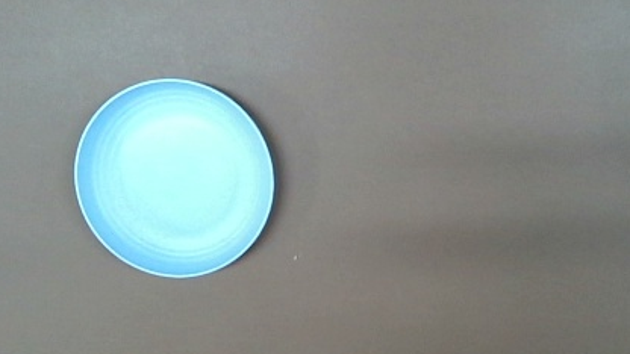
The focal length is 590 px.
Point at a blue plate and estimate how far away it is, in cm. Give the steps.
Location: (173, 164)
Opposite edges: (74, 177), (273, 177)
Span in the image = 273 - 74 = 199 px
Physical span: about 19.8 cm
Distance from the camera = focal length * physical span / span in the image = 590 * 19.8 / 199 = 58.7 cm
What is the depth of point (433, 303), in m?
0.62
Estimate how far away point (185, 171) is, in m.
0.60
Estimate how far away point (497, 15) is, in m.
0.57
